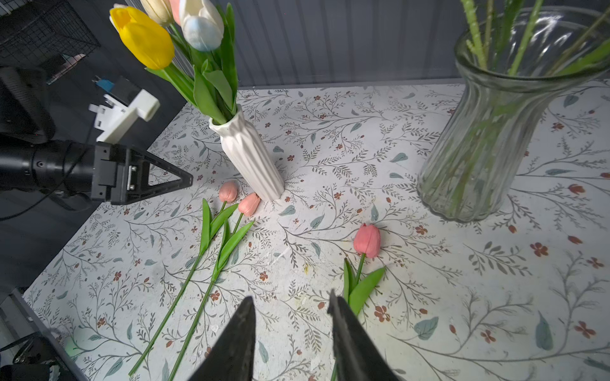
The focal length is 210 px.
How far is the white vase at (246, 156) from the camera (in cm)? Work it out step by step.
Physical size ~ 5.6 cm
Endpoints: (233, 164), (264, 146)
Size in pixels = sqrt((264 - 233)**2 + (164 - 146)**2) = 36 px
Depth = focal length * physical size / size in pixels = 210 * 5.6 / 36 = 32.7 cm
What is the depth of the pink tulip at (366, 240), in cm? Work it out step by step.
Physical size ~ 3.5 cm
Endpoints: (354, 240), (380, 240)
Size in pixels = 380 - 354 = 26 px
Depth = focal length * physical size / size in pixels = 210 * 3.5 / 26 = 28.3 cm
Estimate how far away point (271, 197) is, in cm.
41.8
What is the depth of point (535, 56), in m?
0.187
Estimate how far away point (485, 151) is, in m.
0.209
